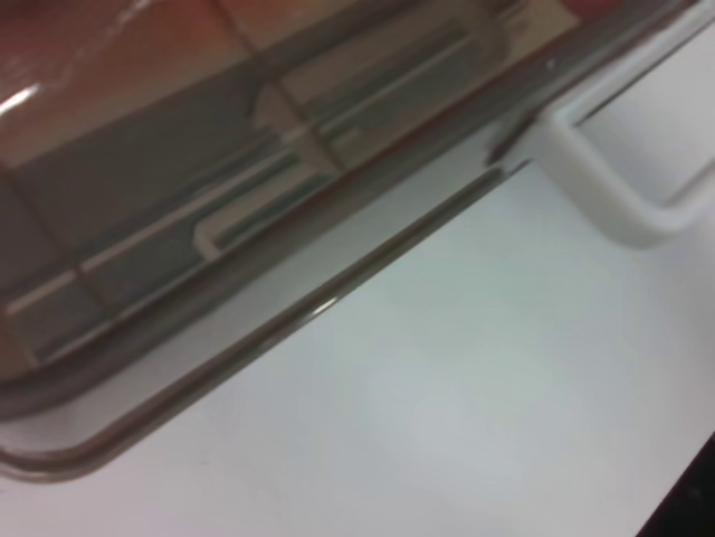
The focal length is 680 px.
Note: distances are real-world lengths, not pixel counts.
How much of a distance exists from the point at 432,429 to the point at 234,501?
4.61 inches

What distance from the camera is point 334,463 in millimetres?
377

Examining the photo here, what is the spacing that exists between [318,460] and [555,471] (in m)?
0.143

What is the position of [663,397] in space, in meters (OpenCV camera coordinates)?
(0.195, 0.077, 0.439)

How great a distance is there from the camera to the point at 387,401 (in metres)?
0.391

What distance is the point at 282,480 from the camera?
36.9cm

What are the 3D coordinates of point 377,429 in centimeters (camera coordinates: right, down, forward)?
(1.2, 8.6, 38.6)

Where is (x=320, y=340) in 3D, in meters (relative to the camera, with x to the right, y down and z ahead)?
(-0.021, 0.036, 0.388)

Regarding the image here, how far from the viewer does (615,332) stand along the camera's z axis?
0.439 m

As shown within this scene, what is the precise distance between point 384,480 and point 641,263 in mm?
223

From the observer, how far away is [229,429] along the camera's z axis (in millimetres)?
367

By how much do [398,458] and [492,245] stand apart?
143 millimetres

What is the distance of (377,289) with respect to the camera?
0.405 m

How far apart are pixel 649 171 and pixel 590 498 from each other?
21.8 cm

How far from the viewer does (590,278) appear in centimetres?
44.2

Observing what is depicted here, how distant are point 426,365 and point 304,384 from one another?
0.240ft

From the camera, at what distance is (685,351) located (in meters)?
0.450

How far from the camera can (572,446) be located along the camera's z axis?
415 mm
